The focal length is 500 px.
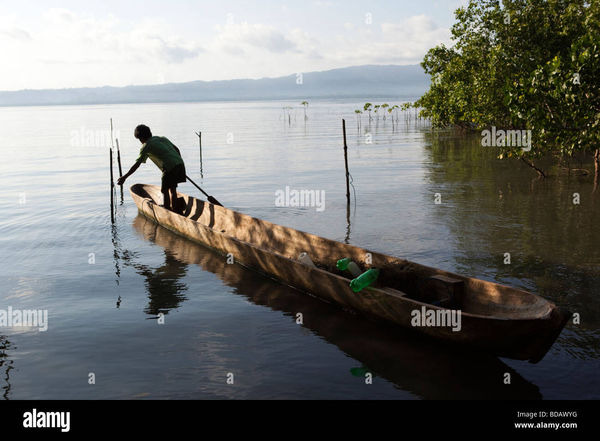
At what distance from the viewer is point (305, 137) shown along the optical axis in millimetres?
38250

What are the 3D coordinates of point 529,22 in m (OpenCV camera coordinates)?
(8.23, -7.10, 18.05)

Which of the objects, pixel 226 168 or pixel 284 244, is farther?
pixel 226 168

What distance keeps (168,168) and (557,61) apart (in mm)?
9019

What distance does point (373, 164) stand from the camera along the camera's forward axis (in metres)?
22.3

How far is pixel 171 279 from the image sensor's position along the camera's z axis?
27.7 ft

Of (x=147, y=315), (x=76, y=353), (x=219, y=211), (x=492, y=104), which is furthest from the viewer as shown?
(x=492, y=104)

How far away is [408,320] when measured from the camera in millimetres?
5652

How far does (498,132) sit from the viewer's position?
82.6 feet

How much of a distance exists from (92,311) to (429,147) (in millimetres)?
24519

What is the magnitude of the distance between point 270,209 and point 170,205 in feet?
9.43

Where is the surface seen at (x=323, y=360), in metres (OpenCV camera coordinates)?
(0.26, 1.56, 5.60)

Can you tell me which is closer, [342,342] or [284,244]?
[342,342]

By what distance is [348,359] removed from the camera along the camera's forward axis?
5.59m

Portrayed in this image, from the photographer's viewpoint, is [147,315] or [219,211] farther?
[219,211]

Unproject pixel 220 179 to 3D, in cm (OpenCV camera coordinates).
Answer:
(-306, -157, 1930)

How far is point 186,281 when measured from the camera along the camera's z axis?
8352 millimetres

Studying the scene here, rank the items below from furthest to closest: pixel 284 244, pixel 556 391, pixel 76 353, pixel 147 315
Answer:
pixel 284 244 → pixel 147 315 → pixel 76 353 → pixel 556 391

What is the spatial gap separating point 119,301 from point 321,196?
868 cm

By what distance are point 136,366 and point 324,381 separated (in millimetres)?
2092

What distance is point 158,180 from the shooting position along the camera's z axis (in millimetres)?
19859

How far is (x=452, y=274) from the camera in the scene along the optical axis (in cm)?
605
